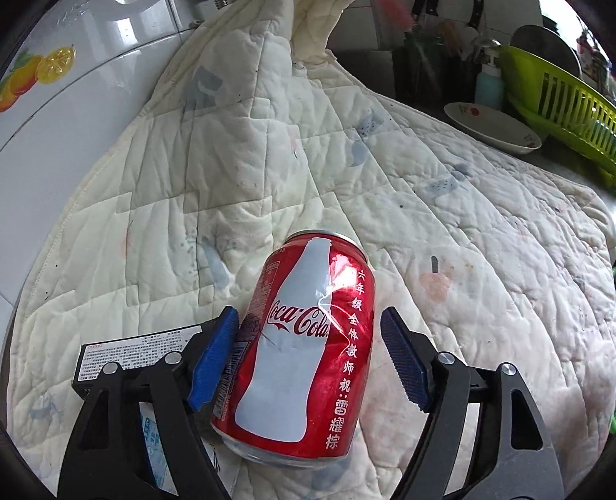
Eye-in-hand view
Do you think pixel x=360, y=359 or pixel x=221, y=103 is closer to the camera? The nearer one is pixel x=360, y=359.
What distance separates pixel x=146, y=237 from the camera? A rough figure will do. The depth is 17 centimetres.
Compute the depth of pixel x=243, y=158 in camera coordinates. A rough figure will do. About 16 centimetres from the camera.
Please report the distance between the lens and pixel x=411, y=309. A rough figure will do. Close to 14 centimetres.
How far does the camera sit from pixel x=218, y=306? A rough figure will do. It's roughly 17 centimetres from the lens.
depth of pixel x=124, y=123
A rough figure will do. Estimated at 16 centimetres.
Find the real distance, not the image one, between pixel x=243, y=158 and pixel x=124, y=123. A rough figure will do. My estimate is 15 centimetres.
